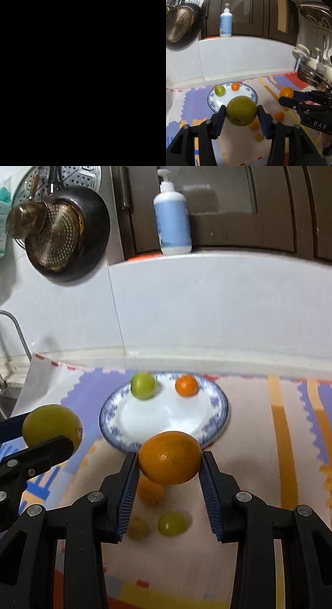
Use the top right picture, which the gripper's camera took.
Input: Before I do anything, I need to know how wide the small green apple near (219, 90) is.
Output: 49mm
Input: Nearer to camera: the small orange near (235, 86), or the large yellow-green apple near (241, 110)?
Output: the large yellow-green apple
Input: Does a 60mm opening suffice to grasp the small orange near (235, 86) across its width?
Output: yep
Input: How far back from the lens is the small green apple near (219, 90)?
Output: 327mm
